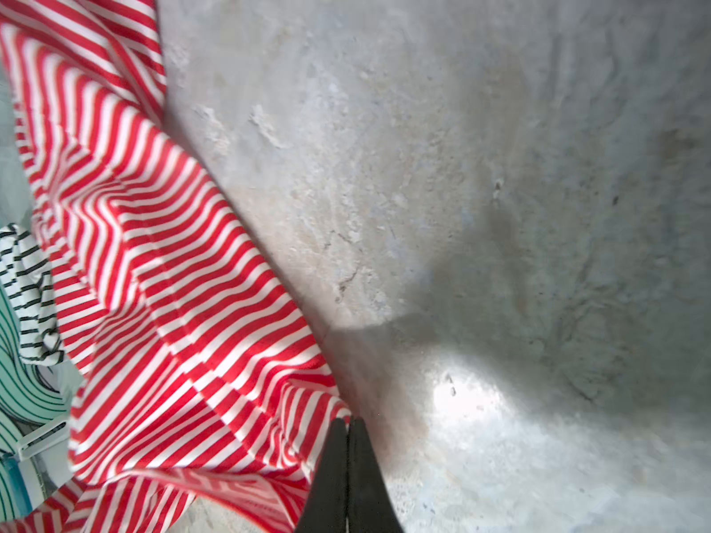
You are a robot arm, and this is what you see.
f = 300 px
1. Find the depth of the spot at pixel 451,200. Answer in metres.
0.099 metres.
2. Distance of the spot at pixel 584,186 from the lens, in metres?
0.081 metres.
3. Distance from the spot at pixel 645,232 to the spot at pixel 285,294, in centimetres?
12.7 centimetres.
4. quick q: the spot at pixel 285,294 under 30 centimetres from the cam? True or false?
True.
